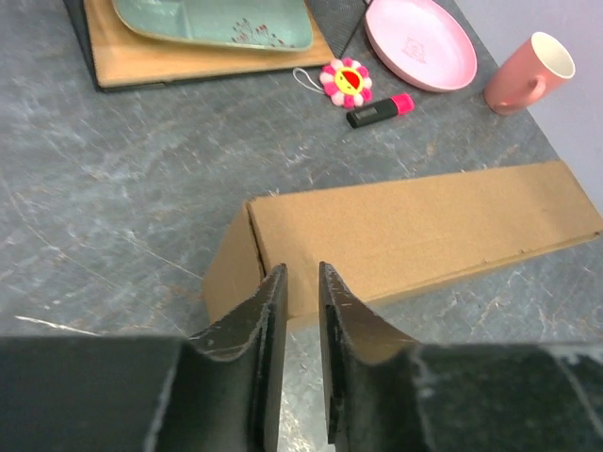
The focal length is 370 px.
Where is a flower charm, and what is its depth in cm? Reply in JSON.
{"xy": [346, 82], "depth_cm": 47.1}
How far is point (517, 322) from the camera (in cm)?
44.7
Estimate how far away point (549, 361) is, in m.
0.03
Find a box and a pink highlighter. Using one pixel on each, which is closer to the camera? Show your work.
Box: at (399, 239), depth: about 19.6 cm
Pink highlighter: at (400, 104), depth: about 49.4 cm
Comparison: 19.6 < 49.4
Closer: box
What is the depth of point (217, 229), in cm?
35.6
